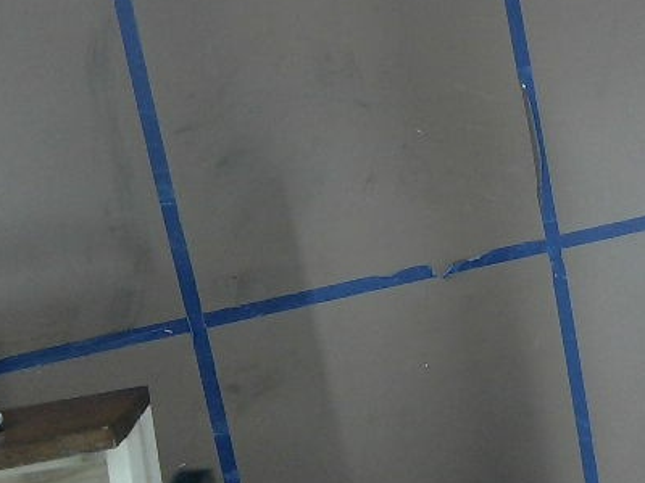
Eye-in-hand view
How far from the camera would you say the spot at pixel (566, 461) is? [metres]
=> The estimated depth of the spot at pixel (566, 461) from the camera is 0.513 metres.
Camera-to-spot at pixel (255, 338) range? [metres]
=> The range from the camera to the spot at pixel (255, 338) is 0.486 metres.
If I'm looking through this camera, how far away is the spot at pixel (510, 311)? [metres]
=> The distance between the lens and the spot at pixel (510, 311) is 0.495 metres.
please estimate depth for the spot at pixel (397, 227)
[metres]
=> From where the picture was taken, the spot at pixel (397, 227) is about 0.482 metres away.
